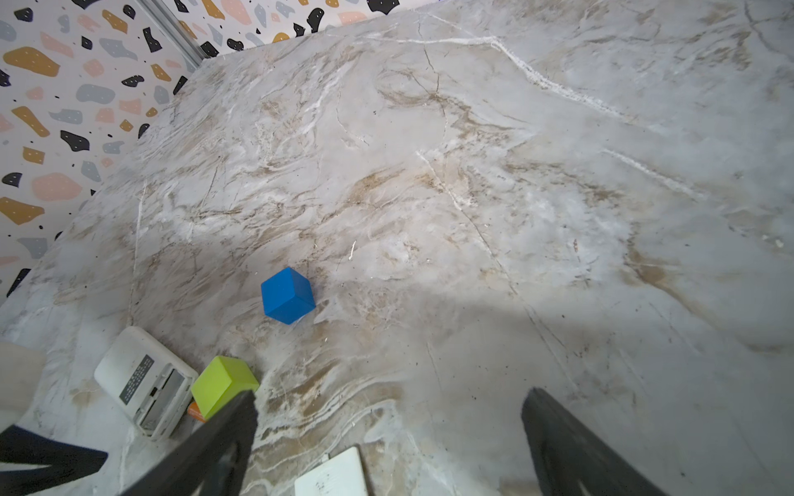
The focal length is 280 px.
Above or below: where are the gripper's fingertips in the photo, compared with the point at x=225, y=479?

Above

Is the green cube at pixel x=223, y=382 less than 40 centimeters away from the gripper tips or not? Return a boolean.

True

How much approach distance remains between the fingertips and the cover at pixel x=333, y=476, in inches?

~1.4 inches

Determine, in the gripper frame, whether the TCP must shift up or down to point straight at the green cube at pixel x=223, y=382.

Down

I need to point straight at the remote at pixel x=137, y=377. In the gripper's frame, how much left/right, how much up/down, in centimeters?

22.9 centimeters left / 12.9 centimeters down

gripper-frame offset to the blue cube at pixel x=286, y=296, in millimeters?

81 millimeters left / 48 millimeters down / 122 millimeters forward

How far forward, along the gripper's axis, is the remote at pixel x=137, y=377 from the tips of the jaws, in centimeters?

~11.8 centimeters

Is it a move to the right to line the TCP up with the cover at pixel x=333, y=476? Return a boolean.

False

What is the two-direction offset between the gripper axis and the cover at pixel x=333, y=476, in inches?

1.4 inches left / 4.5 inches down

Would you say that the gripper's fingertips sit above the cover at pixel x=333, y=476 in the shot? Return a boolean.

True

